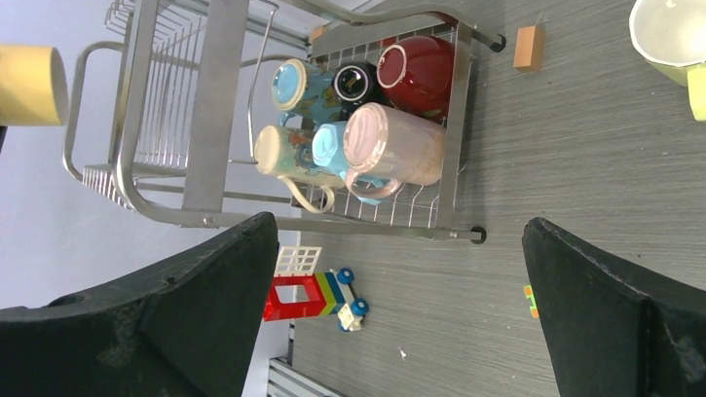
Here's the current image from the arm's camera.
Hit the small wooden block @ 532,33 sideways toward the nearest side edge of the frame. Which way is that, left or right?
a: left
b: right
b
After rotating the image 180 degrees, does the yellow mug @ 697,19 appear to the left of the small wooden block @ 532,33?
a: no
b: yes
b
